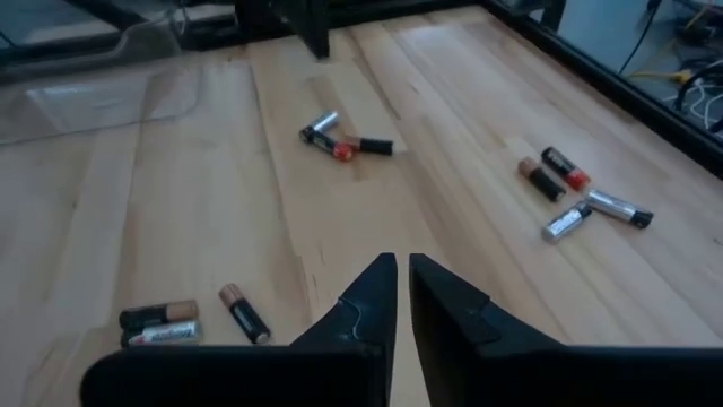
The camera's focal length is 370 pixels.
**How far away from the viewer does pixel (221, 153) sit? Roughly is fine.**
Roughly 0.38 m.

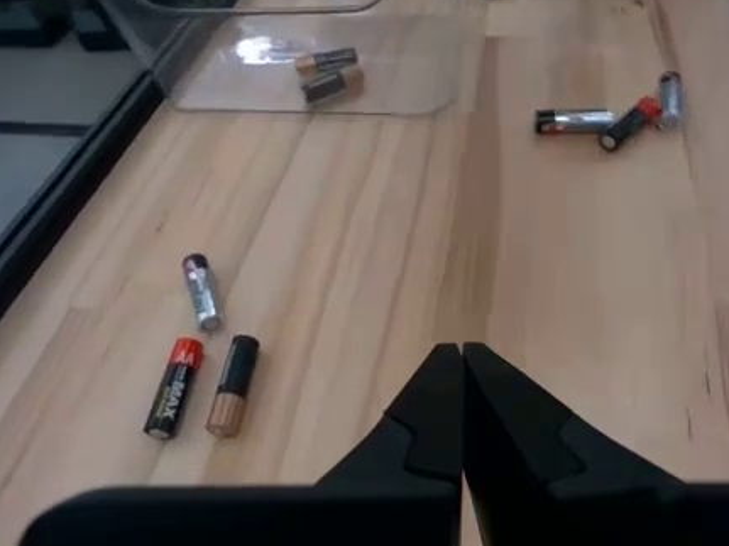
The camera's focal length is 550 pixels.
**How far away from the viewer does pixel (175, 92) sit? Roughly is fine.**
Roughly 0.42 m.

